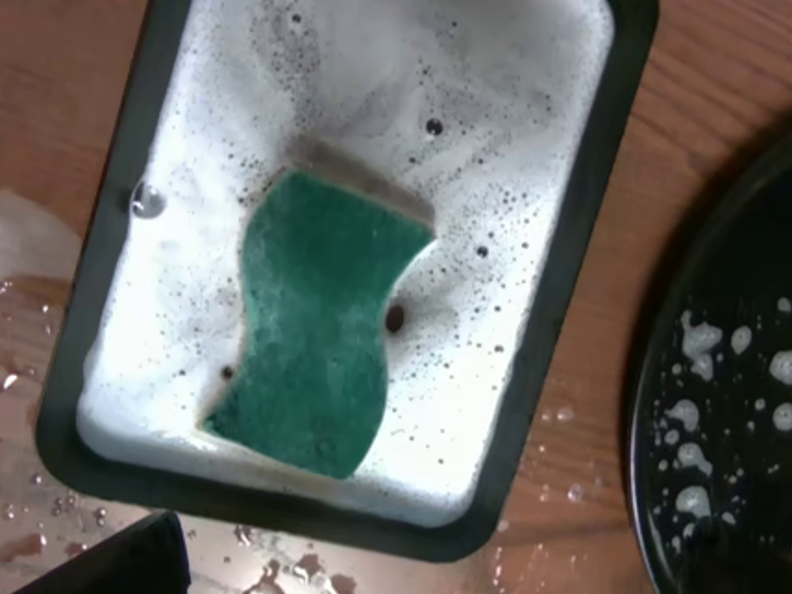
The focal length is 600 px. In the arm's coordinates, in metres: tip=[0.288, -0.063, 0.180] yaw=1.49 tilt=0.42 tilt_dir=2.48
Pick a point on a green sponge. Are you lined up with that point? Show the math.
Green sponge: pixel (309, 324)
Going straight down, the gripper lands at: (338, 373)
Offset right in the picture ≈ -0.012 m
Offset up in the picture ≈ 0.021 m
Picture right, in the arm's axes = (cos(yaw), sin(yaw)) = (cos(1.49), sin(1.49)) = (0.081, 0.997)
Picture up, in the arm's axes = (-sin(yaw), cos(yaw)) = (-0.997, 0.081)
Move = offset right × picture right + offset up × picture up = -0.012 × (0.081, 0.997) + 0.021 × (-0.997, 0.081) = (-0.022, -0.010) m
New position = tip + move = (0.288, -0.063) + (-0.022, -0.010) = (0.266, -0.073) m
Length of the move = √((-0.022)² + (-0.010)²) = 0.024 m
Lined up (within 0.02 m)? 0.024 ≥ 0.02, so no
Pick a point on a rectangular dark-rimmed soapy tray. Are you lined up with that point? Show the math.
Rectangular dark-rimmed soapy tray: pixel (569, 278)
Going straight down, the gripper lands at: (338, 373)
Offset right in the picture ≈ 0.111 m
Offset up in the picture ≈ 0.040 m
Picture right, in the arm's axes = (cos(yaw), sin(yaw)) = (cos(1.49), sin(1.49)) = (0.081, 0.997)
Picture up, in the arm's axes = (-sin(yaw), cos(yaw)) = (-0.997, 0.081)
Move = offset right × picture right + offset up × picture up = 0.111 × (0.081, 0.997) + 0.040 × (-0.997, 0.081) = (-0.031, 0.114) m
New position = tip + move = (0.288, -0.063) + (-0.031, 0.114) = (0.257, 0.051) m
Length of the move = √((-0.031)² + 0.114²) = 0.118 m
Lined up (within 0.02 m)? 0.118 ≥ 0.02, so no
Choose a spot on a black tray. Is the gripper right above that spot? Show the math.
Black tray: pixel (765, 461)
Going straight down, the gripper lands at: (338, 373)
Offset right in the picture ≈ 0.235 m
Offset up in the picture ≈ -0.059 m
Picture right, in the arm's axes = (cos(yaw), sin(yaw)) = (cos(1.49), sin(1.49)) = (0.081, 0.997)
Picture up, in the arm's axes = (-sin(yaw), cos(yaw)) = (-0.997, 0.081)
Move = offset right × picture right + offset up × picture up = 0.235 × (0.081, 0.997) + (-0.059) × (-0.997, 0.081) = (0.078, 0.230) m
New position = tip + move = (0.288, -0.063) + (0.078, 0.230) = (0.366, 0.167) m
Length of the move = √(0.078² + 0.230²) = 0.243 m
Lined up (within 0.02 m)? 0.243 ≥ 0.02, so no
